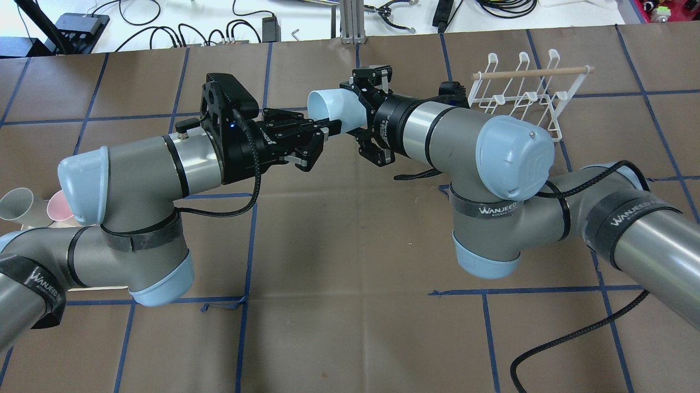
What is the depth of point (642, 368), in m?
0.71
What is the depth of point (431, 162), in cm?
43.5
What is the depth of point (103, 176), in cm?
38.0
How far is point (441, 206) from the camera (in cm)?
86.0
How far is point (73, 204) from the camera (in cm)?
37.3
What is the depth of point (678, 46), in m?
1.01
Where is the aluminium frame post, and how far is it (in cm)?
(351, 24), 100.6 cm
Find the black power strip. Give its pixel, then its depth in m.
(442, 11), 1.202 m
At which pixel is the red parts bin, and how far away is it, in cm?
(680, 10), 114.2 cm
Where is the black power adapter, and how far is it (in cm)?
(270, 30), 120.5 cm
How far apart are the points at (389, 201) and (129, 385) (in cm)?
63.9
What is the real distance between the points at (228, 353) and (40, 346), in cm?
39.2
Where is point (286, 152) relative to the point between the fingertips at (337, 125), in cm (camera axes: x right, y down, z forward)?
-6.1, 4.8, -7.9
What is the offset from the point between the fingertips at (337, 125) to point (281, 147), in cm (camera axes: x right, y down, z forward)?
-6.8, 4.2, -7.7
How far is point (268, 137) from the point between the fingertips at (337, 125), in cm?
11.2
